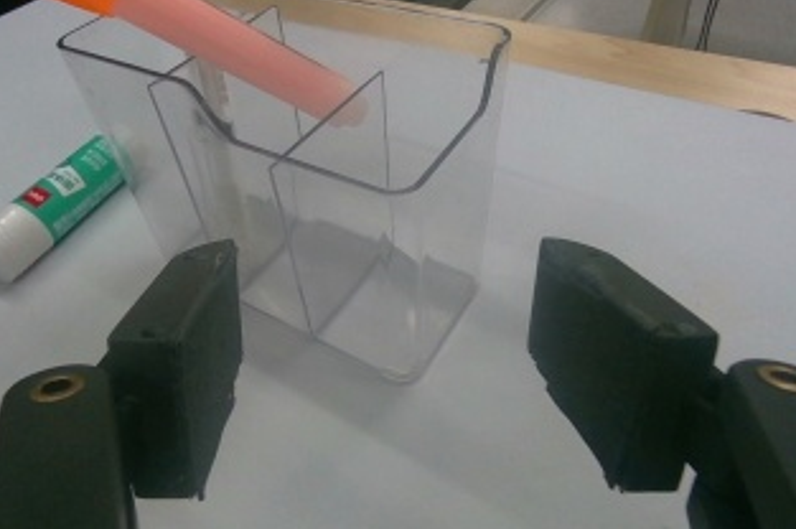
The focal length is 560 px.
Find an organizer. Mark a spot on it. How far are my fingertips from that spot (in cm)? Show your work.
Where the fingertips would meet: at (391, 316), depth ≈ 11.2 cm
Organizer: at (347, 202), depth ≈ 14.1 cm
Forward = object depth − fingertip depth = 14.1 − 11.2 = 2.9 cm
Right of the fingertips ≈ -0.9 cm
Down from the fingertips ≈ -2.7 cm
Straight-line distance = √(forward² + right² + down²) = √(2.9² + (-0.9)² + (-2.7)²) = 4.1 cm
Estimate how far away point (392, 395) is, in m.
0.194
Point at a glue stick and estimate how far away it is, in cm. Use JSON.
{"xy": [64, 194], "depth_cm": 25.6}
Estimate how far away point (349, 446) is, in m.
0.183
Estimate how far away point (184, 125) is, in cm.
16.0
